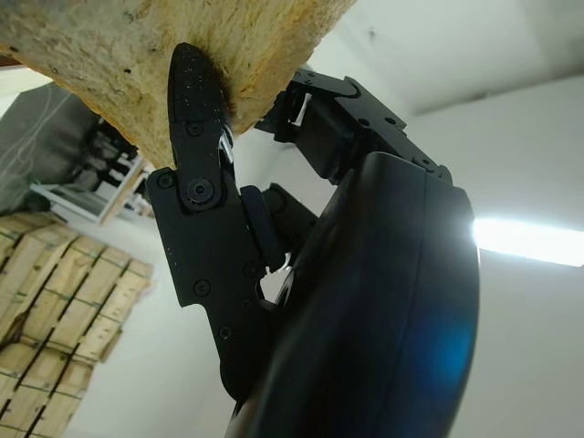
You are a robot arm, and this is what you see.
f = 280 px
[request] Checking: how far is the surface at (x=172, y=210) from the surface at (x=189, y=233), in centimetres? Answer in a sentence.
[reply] The surface at (x=189, y=233) lies at a distance from the surface at (x=172, y=210) of about 0.8 cm.
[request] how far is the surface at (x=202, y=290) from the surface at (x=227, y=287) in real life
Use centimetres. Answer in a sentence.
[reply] The surface at (x=227, y=287) and the surface at (x=202, y=290) are 0.6 cm apart.
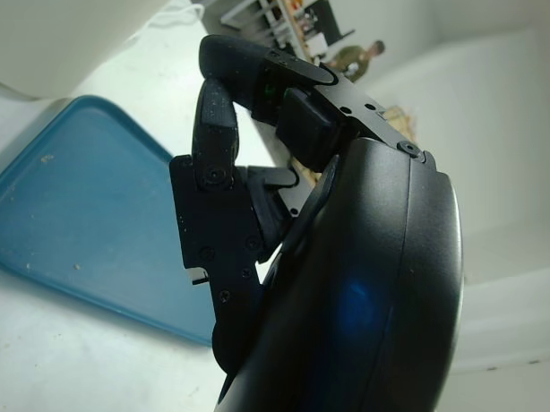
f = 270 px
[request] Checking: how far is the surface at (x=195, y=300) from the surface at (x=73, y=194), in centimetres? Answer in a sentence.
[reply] The surface at (x=73, y=194) lies at a distance from the surface at (x=195, y=300) of about 14.3 cm.
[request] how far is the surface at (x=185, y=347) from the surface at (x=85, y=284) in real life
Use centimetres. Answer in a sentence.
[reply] The surface at (x=85, y=284) and the surface at (x=185, y=347) are 10.7 cm apart.
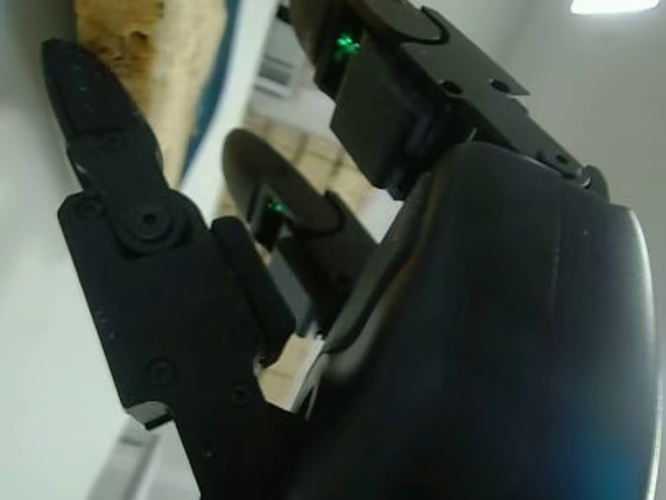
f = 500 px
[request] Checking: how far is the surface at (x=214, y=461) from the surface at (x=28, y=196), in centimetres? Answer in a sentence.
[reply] The surface at (x=28, y=196) lies at a distance from the surface at (x=214, y=461) of about 12.1 cm.
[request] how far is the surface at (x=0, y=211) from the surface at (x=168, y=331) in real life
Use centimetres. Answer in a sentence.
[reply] The surface at (x=168, y=331) and the surface at (x=0, y=211) are 9.6 cm apart.
